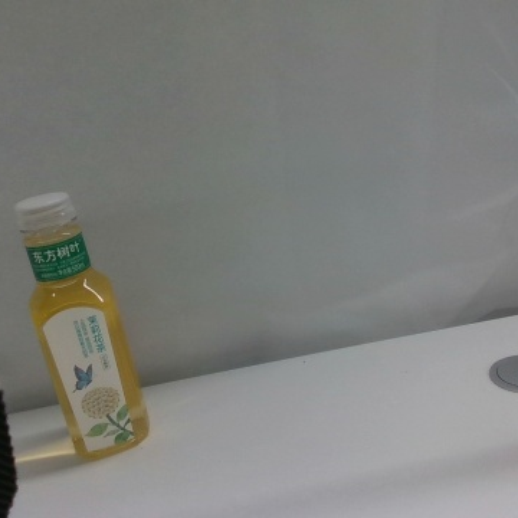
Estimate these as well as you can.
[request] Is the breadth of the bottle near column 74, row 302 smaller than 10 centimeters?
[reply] Yes.
